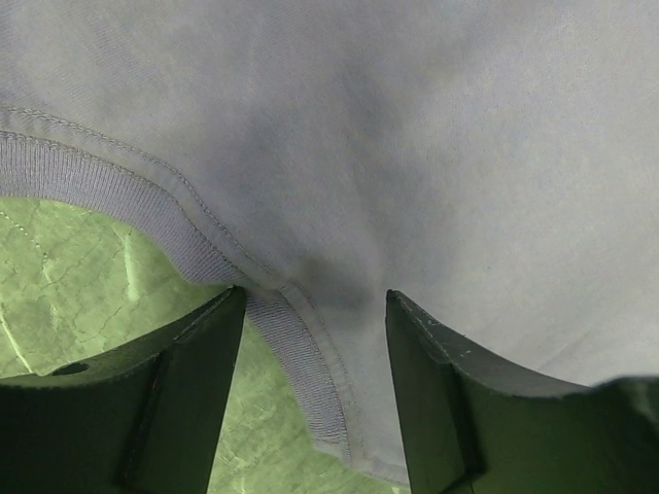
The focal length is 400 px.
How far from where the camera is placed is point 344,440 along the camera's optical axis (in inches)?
7.23

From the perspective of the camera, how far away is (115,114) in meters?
0.122

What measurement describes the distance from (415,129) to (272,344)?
0.325ft

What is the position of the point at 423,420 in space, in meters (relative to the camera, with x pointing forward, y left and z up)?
(0.090, -0.021, -0.038)

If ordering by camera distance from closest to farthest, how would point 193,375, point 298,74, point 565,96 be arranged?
point 193,375, point 298,74, point 565,96

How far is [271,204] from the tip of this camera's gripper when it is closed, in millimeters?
37

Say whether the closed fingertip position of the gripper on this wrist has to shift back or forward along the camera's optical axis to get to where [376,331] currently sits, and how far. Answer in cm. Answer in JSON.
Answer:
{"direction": "forward", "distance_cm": 2.1}

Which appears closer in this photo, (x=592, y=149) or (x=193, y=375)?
(x=193, y=375)

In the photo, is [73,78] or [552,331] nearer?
[73,78]

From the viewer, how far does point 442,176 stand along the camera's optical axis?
0.496 ft

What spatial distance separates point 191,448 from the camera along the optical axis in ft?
0.322

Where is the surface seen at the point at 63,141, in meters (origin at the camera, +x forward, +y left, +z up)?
(0.121, 0.080, 0.033)

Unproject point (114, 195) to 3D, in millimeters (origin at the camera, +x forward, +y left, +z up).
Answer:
(130, 69, 18)

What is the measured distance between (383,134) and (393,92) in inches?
0.56

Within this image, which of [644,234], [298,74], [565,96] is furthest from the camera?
[644,234]

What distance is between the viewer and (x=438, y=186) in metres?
0.152

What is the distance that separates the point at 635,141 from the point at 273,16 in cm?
15.0

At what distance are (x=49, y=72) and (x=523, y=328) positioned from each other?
0.672ft

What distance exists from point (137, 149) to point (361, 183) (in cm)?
7.6

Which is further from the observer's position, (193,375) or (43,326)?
(43,326)

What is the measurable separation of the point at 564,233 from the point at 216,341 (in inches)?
5.84

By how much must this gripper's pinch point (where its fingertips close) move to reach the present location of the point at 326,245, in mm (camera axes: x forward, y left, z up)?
(1, -6, 19)

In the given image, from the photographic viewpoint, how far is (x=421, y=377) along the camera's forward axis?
0.092 m

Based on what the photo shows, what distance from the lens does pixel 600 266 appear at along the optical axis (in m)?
0.182

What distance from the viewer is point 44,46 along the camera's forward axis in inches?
4.43

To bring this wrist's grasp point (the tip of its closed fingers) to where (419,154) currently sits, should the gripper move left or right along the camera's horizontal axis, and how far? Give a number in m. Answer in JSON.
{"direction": "right", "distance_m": 0.039}

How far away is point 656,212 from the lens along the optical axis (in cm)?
17.8
